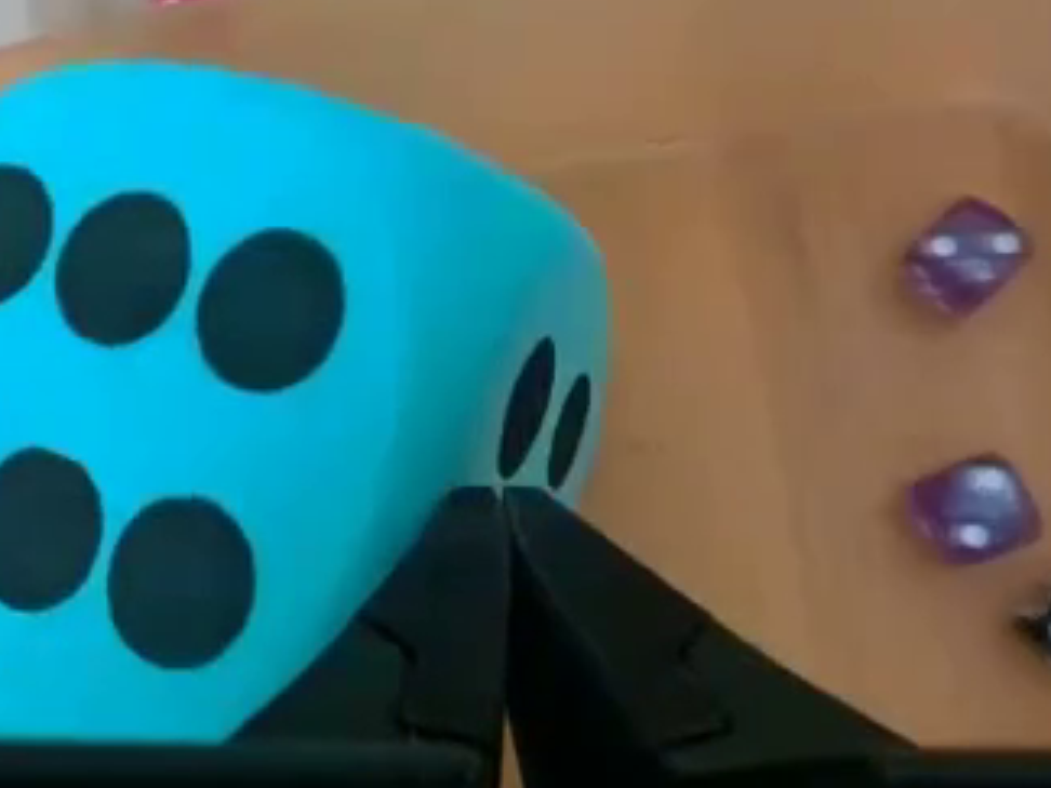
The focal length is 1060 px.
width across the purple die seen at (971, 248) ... 1.7 cm
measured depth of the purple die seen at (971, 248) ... 15.9 cm
